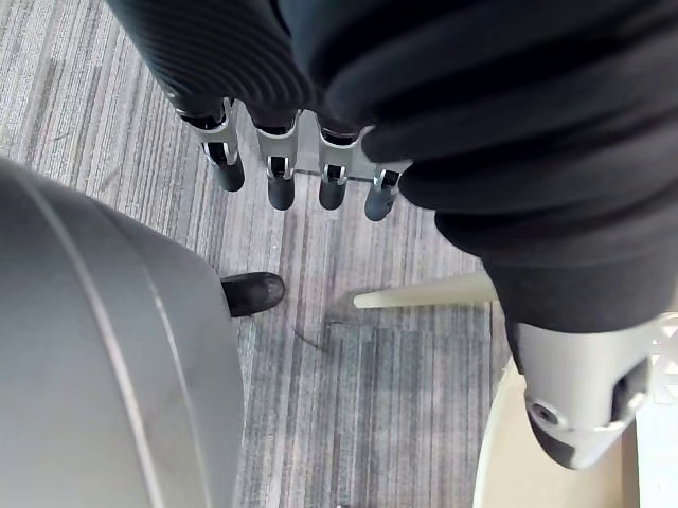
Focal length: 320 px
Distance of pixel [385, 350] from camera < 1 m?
Yes
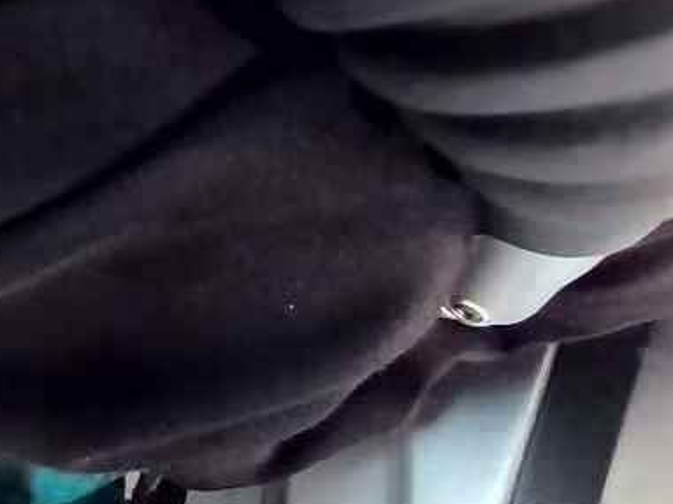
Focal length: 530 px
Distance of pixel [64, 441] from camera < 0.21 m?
Yes
